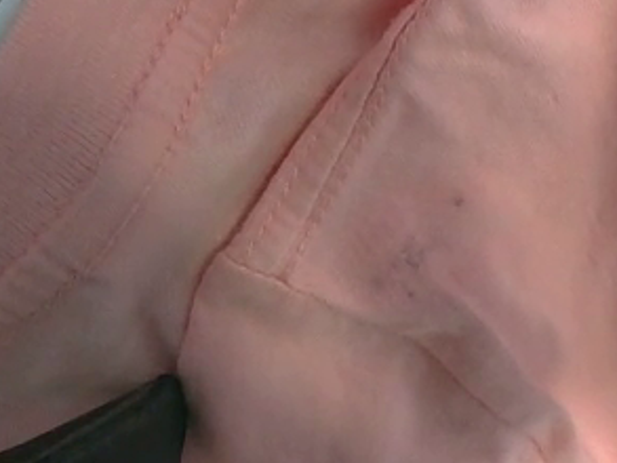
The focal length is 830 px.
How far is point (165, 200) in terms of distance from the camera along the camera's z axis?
0.466 ft

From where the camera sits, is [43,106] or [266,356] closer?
[43,106]

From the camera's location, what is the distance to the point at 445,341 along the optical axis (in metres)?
0.166

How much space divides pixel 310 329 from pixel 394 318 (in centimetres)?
1.7

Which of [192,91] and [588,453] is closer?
[192,91]

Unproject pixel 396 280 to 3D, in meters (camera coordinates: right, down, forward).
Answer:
(0.017, 0.009, 0.158)

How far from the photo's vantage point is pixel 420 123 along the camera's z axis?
14.7 centimetres

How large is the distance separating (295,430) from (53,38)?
81mm

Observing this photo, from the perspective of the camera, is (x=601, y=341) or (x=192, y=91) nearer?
(x=192, y=91)

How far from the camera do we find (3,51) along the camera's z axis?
13.0 cm

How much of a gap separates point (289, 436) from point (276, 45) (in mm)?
73

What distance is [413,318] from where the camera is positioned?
0.531 feet

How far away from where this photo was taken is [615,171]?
15.7cm

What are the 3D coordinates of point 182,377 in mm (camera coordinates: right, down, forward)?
(-23, 27, 155)

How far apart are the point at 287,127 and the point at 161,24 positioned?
2.6 centimetres

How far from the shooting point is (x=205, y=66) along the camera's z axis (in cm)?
13.8

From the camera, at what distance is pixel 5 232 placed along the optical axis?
0.443 feet

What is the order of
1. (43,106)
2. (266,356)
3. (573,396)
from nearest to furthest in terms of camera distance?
(43,106), (266,356), (573,396)

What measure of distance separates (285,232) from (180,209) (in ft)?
0.060

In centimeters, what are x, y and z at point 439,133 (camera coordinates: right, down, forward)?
(2.4, -1.8, 14.9)

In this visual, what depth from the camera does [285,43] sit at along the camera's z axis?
0.141 metres

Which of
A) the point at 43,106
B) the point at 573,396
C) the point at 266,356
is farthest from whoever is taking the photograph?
the point at 573,396

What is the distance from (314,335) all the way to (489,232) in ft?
0.129
